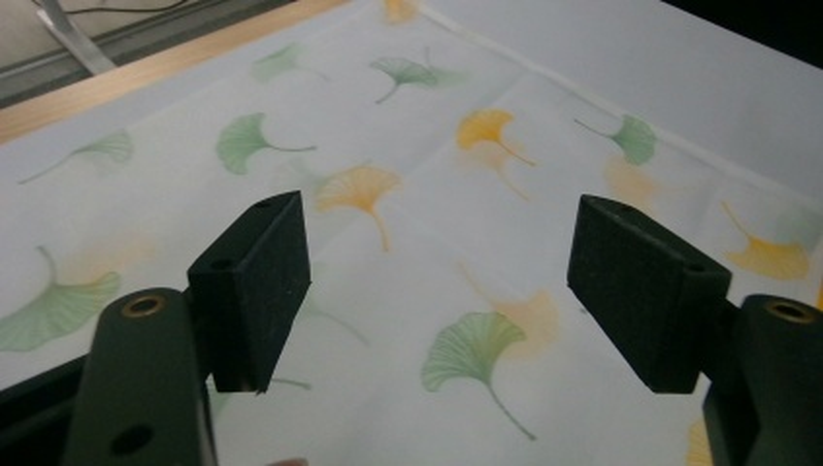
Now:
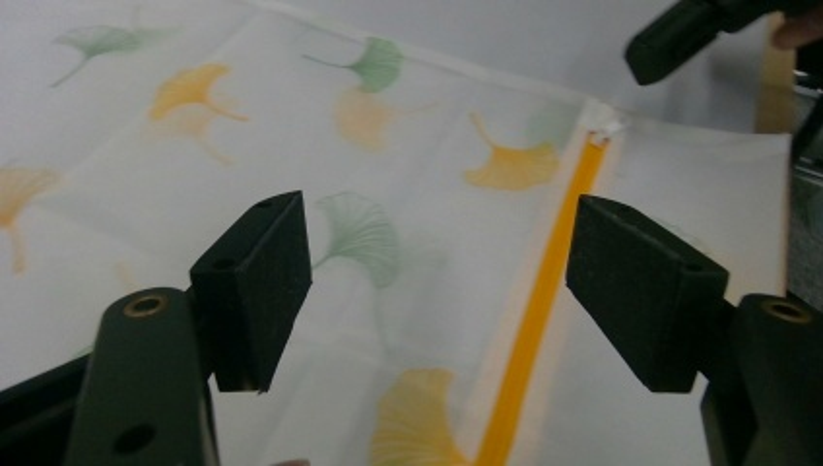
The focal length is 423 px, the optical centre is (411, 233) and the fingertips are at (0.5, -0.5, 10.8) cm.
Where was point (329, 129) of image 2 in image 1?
[604, 188]
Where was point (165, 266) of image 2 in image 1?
[493, 271]
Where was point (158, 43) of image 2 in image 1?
[452, 83]
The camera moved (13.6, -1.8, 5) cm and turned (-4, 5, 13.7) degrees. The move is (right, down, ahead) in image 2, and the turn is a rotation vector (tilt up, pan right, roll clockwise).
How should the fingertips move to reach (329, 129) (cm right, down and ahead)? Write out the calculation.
Same point in image 1: (604, 188)
Lens distortion: small
With the camera's turn undone = (604, 188) rotated by (4, -5, -13.7) degrees = (544, 121)
Disparity in x = 544 - 329 = 215 px
Pixels from centre = 544 - 411 = 133 px
Depth = (focal length * move right - pixels from centre * move ahead) / disparity = (423 * 13.6 - 133 * 5) / 215 = (5752.8 - 665) / 215 = 5087.8 / 215 = 23.7 cm
Right of the camera = (x - centre x) * depth / focal length = (329 - 411) * 23.7 / 423 = -4.6 cm
Down from the camera = (y - centre y) * depth / focal length = (129 - 233) * 23.7 / 423 = -5.8 cm
From the fingertips = (right, down, depth) - fingertips = (-4.6, -5.8, 23.7) - (0.5, -0.5, 10.8) = (-5.1, -5.3, 12.9) cm
Between the fingers? no
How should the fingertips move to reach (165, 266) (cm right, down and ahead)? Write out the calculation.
Same point in image 1: (493, 271)
Lens distortion: small
With the camera's turn undone = (493, 271) rotated by (4, -5, -13.7) degrees = (458, 226)
Disparity in x = 458 - 165 = 293 px
Pixels from centre = 458 - 411 = 47 px
Depth = (focal length * move right - pixels from centre * move ahead) / disparity = (423 * 13.6 - 47 * 5) / 293 = (5752.8 - 235) / 293 = 5517.8 / 293 = 18.8 cm
Right of the camera = (x - centre x) * depth / focal length = (165 - 411) * 18.8 / 423 = -10.9 cm
Down from the camera = (y - centre y) * depth / focal length = (266 - 233) * 18.8 / 423 = 1.5 cm
From the fingertips = (right, down, depth) - fingertips = (-10.9, 1.5, 18.8) - (0.5, -0.5, 10.8) = (-11.4, 2.0, 8.0) cm
Between the fingers? no
